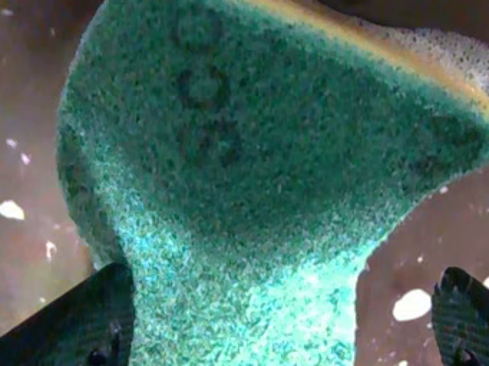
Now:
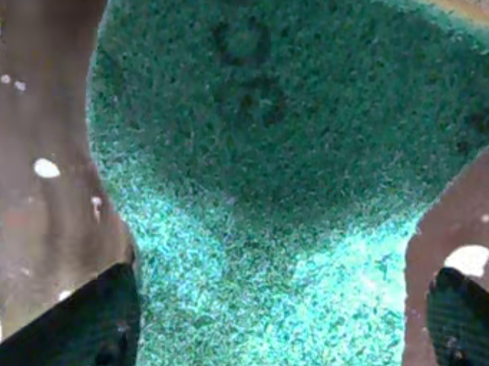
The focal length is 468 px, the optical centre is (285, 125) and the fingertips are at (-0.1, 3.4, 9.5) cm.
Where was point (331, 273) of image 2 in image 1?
[284, 306]
